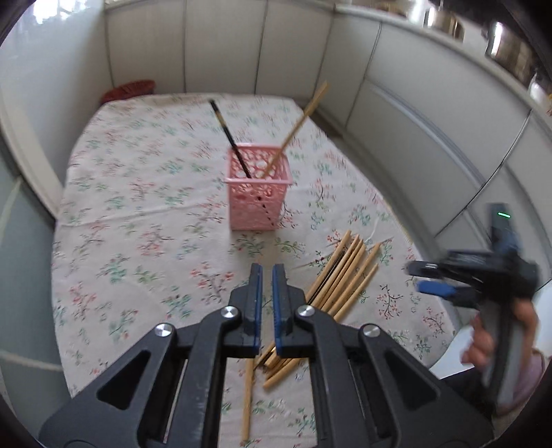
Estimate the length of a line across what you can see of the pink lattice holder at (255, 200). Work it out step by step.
Real size ≈ 11.8 cm
Edge pixels: (258, 230), (259, 144)
Size in pixels = √((259 - 258)² + (230 - 144)²) = 86 px
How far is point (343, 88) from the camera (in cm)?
93.8
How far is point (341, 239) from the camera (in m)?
0.31
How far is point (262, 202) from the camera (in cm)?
25.5
